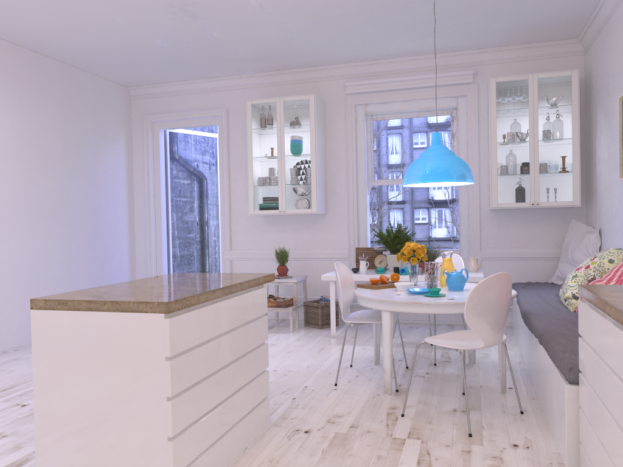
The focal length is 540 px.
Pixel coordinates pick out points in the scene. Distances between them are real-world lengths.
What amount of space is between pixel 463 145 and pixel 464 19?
143cm

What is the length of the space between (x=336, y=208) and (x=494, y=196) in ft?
5.83

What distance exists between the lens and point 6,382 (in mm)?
4014

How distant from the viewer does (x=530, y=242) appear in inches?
223

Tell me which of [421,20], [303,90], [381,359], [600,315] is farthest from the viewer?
[303,90]

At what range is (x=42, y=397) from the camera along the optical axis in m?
2.24

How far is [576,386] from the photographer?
2383 mm

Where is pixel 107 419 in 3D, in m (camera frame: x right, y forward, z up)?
(-0.82, 2.16, -0.74)

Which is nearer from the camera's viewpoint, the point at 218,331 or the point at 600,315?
the point at 600,315

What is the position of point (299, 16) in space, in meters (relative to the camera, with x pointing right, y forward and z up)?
(-0.11, 4.68, 1.89)

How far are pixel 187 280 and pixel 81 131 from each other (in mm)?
4002

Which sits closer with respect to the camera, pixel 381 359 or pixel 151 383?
pixel 151 383

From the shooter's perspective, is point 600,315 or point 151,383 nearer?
point 600,315

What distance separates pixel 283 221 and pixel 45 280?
8.66 feet

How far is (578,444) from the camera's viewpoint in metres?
2.39

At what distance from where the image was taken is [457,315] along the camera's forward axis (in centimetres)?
589

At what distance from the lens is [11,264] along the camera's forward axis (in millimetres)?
5141

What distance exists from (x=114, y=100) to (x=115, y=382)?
210 inches

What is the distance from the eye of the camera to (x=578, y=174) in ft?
16.9

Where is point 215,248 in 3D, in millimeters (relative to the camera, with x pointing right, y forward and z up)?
(-1382, 7734, -214)

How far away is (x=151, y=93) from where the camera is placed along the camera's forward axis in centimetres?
689

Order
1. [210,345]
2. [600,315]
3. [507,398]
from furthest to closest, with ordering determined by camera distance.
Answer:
[507,398], [210,345], [600,315]

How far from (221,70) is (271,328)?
3013 mm
